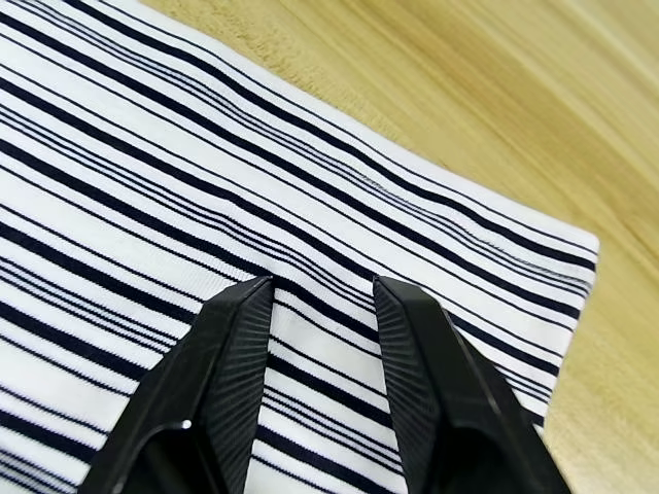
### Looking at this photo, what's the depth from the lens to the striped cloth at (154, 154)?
Close to 10.9 centimeters.

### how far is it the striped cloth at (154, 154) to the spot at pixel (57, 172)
Approximately 3.0 centimeters.

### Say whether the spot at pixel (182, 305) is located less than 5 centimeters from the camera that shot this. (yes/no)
no

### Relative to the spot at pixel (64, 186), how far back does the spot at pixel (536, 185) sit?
Roughly 3.8 centimeters.

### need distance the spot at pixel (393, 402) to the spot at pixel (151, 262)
Close to 8.3 centimeters.

